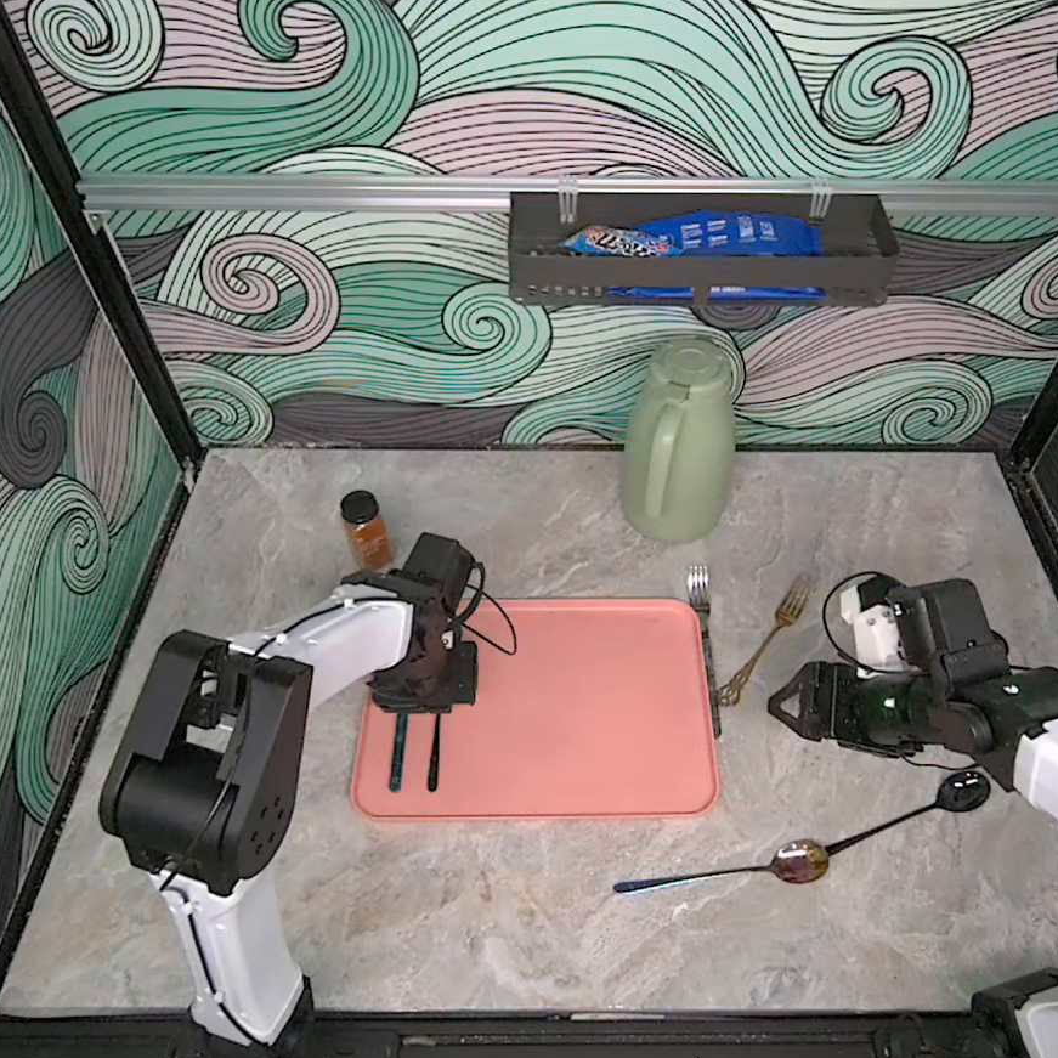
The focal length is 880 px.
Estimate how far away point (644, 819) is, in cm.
89.8
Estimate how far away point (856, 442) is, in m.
1.278
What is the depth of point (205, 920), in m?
0.544
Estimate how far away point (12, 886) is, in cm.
89.2
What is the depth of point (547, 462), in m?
1.229
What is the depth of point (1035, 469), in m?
1.281
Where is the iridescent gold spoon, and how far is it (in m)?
(799, 861), 0.849 m
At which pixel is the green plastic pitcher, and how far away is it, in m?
(677, 477), 1.028 m
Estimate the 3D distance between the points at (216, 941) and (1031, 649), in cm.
90.4
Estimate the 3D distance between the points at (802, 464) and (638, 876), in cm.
62.2
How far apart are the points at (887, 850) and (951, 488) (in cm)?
52.8
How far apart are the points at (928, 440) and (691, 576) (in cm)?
46.1
